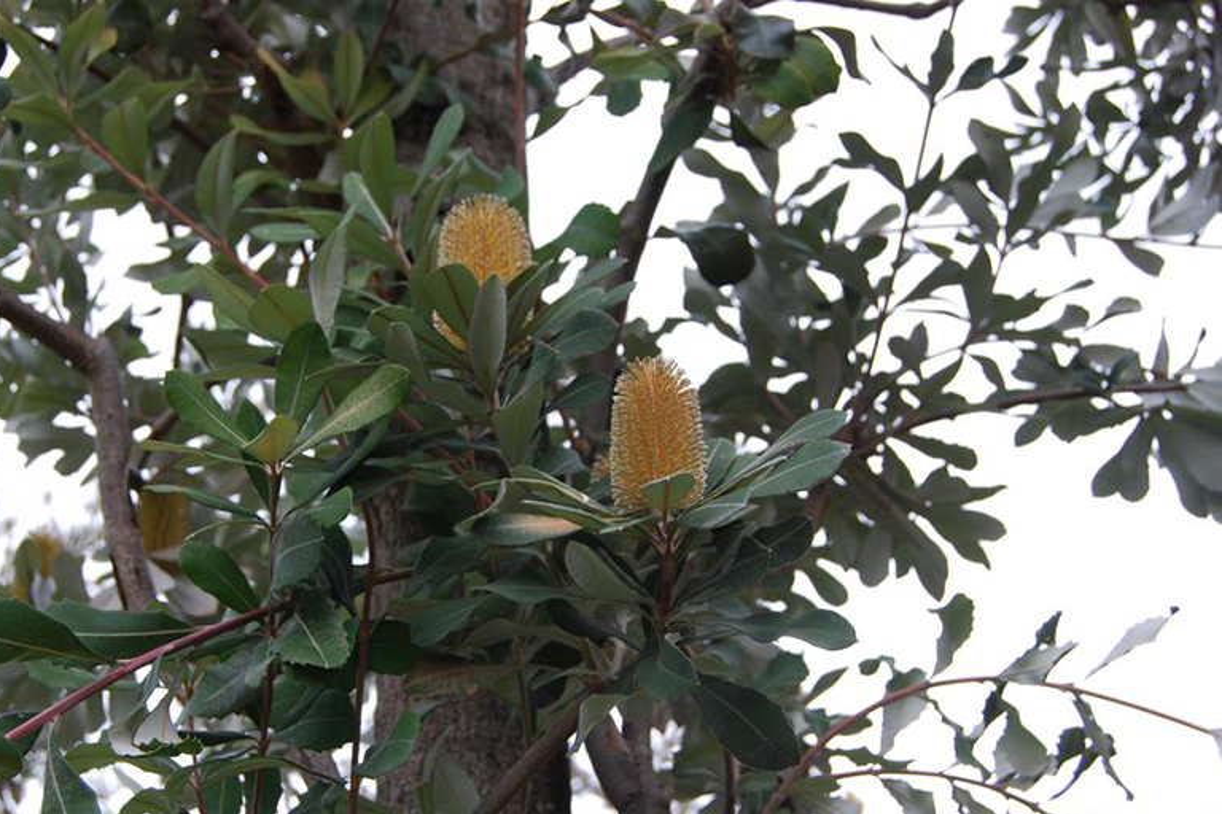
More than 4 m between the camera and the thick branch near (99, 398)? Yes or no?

no

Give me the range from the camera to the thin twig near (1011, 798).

around 1.50 m

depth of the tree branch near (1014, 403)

around 1.70 m

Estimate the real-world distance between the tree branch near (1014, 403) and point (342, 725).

around 0.67 m

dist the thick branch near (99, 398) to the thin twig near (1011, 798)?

around 0.79 m

